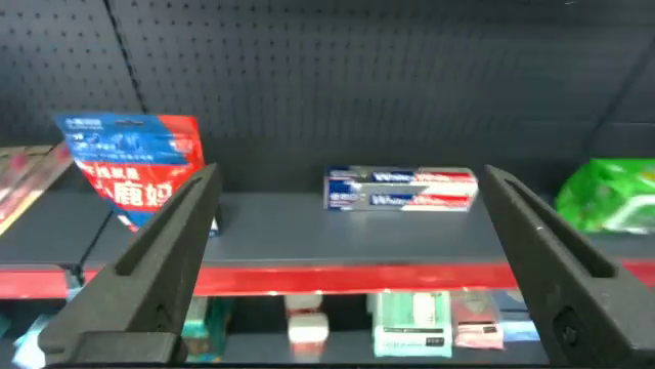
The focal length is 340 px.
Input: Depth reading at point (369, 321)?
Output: roughly 31.9 inches
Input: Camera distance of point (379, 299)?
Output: roughly 30.0 inches
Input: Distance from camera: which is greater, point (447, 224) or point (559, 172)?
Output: point (559, 172)
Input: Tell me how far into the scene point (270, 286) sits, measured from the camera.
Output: roughly 17.4 inches
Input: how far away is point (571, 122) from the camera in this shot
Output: roughly 27.9 inches
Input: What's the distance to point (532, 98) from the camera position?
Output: roughly 26.3 inches
